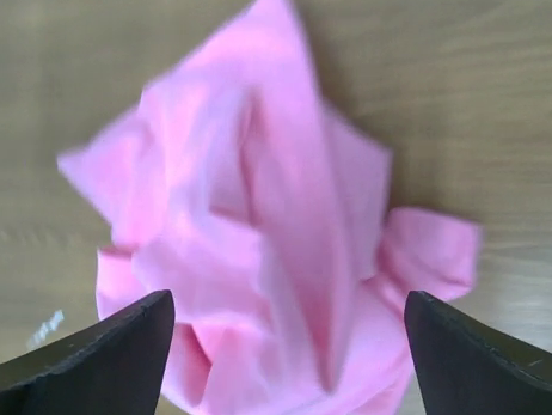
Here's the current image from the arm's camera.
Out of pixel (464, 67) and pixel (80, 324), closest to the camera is pixel (464, 67).
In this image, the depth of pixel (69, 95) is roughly 0.40 metres.
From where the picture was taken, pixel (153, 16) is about 0.37 metres away.
